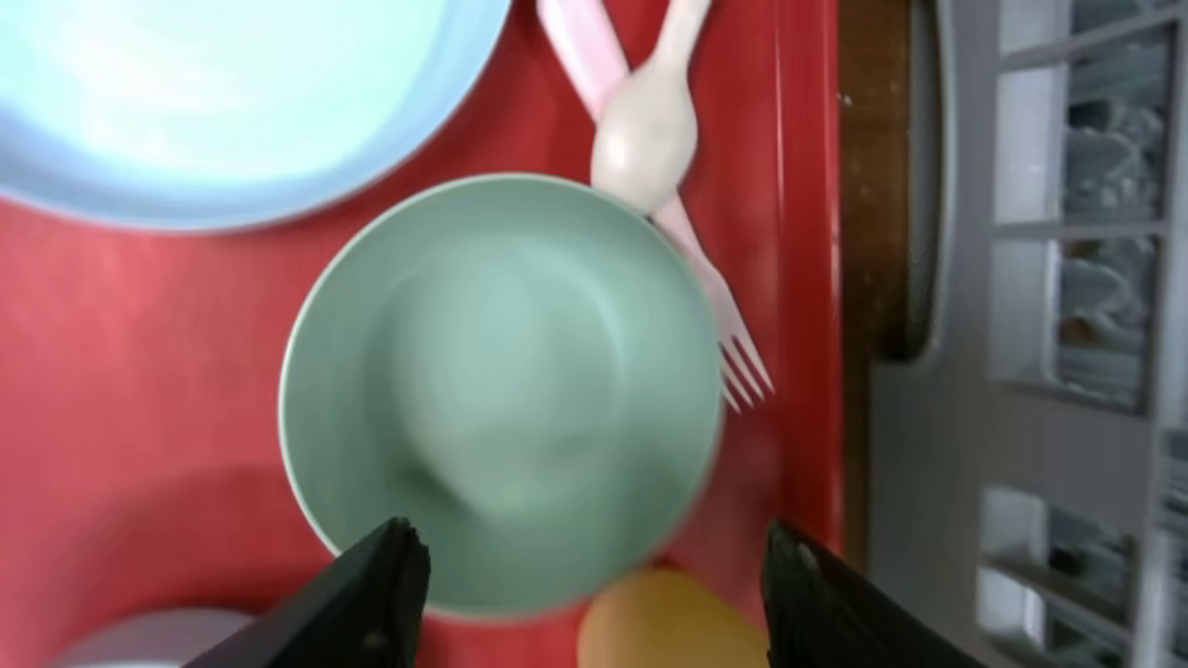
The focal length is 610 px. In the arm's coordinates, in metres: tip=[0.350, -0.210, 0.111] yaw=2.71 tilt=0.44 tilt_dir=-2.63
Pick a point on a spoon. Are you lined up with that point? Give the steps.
Spoon: at (646, 132)
Where the gripper would land: (502, 399)
Gap right in the picture ≈ 0.045 m
Gap up in the picture ≈ 0.088 m
Picture right, in the arm's axes = (cos(yaw), sin(yaw)) = (cos(2.71), sin(2.71)) = (-0.908, 0.418)
Picture up, in the arm's axes = (-sin(yaw), cos(yaw)) = (-0.418, -0.908)
Move = gap right × picture right + gap up × picture up = 0.045 × (-0.908, 0.418) + 0.088 × (-0.418, -0.908) = (-0.078, -0.061) m
New position = tip + move = (0.350, -0.210) + (-0.078, -0.061) = (0.272, -0.271) m
Distance to move = √((-0.078)² + (-0.061)²) = 0.099 m
Lined up (within 0.02 m)? 0.099 ≥ 0.02, so no
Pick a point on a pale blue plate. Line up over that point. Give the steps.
Pale blue plate: at (223, 95)
Where the gripper would land: (502, 399)
Gap right in the picture ≈ -0.079 m
Gap up in the picture ≈ 0.093 m
Picture right, in the arm's axes = (cos(yaw), sin(yaw)) = (cos(2.71), sin(2.71)) = (-0.908, 0.418)
Picture up, in the arm's axes = (-sin(yaw), cos(yaw)) = (-0.418, -0.908)
Move = gap right × picture right + gap up × picture up = -0.079 × (-0.908, 0.418) + 0.093 × (-0.418, -0.908) = (0.033, -0.117) m
New position = tip + move = (0.350, -0.210) + (0.033, -0.117) = (0.383, -0.327) m
Distance to move = √(0.033² + (-0.117)²) = 0.122 m
Lined up before moving (within 0.02 m)? 0.122 ≥ 0.02, so no
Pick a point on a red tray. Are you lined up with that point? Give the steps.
Red tray: at (132, 427)
Where the gripper would land: (502, 399)
Gap right in the picture ≈ -0.110 m
Gap up in the picture ≈ -0.003 m
Picture right, in the arm's axes = (cos(yaw), sin(yaw)) = (cos(2.71), sin(2.71)) = (-0.908, 0.418)
Picture up, in the arm's axes = (-sin(yaw), cos(yaw)) = (-0.418, -0.908)
Move = gap right × picture right + gap up × picture up = -0.110 × (-0.908, 0.418) + (-0.003) × (-0.418, -0.908) = (0.101, -0.043) m
New position = tip + move = (0.350, -0.210) + (0.101, -0.043) = (0.451, -0.253) m
Distance to move = √(0.101² + (-0.043)²) = 0.110 m
Lined up (within 0.02 m)? 0.110 ≥ 0.02, so no
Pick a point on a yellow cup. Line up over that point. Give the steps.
Yellow cup: at (669, 628)
Where the gripper would land: (502, 399)
Gap right in the picture ≈ 0.046 m
Gap up in the picture ≈ -0.067 m
Picture right, in the arm's axes = (cos(yaw), sin(yaw)) = (cos(2.71), sin(2.71)) = (-0.908, 0.418)
Picture up, in the arm's axes = (-sin(yaw), cos(yaw)) = (-0.418, -0.908)
Move = gap right × picture right + gap up × picture up = 0.046 × (-0.908, 0.418) + (-0.067) × (-0.418, -0.908) = (-0.014, 0.080) m
New position = tip + move = (0.350, -0.210) + (-0.014, 0.080) = (0.336, -0.130) m
Distance to move = √((-0.014)² + 0.080²) = 0.081 m
Lined up before moving (within 0.02 m)? 0.081 ≥ 0.02, so no
